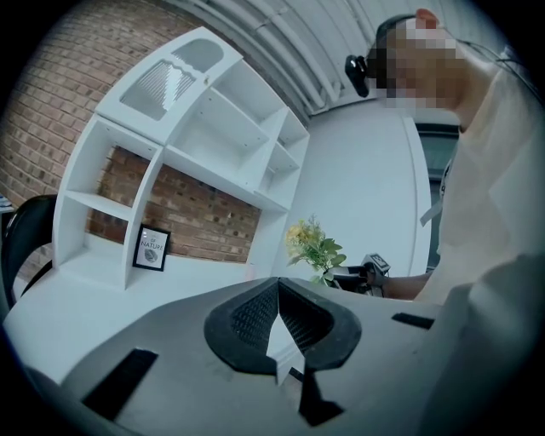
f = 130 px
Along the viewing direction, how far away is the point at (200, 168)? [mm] ~423 mm
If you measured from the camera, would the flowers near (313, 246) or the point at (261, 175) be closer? the flowers near (313, 246)
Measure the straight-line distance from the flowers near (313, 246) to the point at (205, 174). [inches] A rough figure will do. ~19 in
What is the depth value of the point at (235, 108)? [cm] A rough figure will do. ~45 cm
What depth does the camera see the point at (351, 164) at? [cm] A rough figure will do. ~93 cm
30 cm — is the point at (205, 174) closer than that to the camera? no
